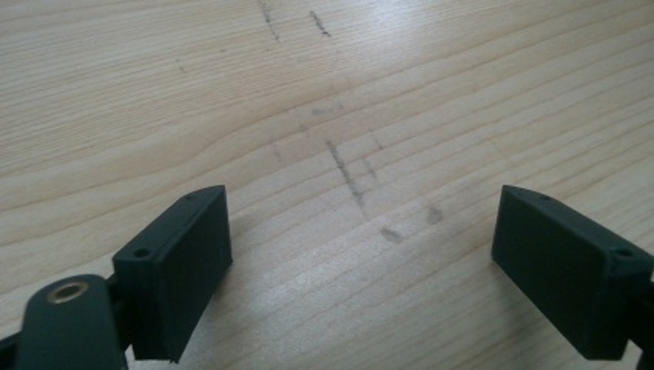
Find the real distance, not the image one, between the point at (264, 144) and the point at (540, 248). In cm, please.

9.0 cm

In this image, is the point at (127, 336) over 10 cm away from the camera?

No

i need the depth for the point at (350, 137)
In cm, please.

12.4 cm

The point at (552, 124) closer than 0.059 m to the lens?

No

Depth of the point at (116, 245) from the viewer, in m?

0.103 m

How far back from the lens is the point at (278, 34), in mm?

149 mm

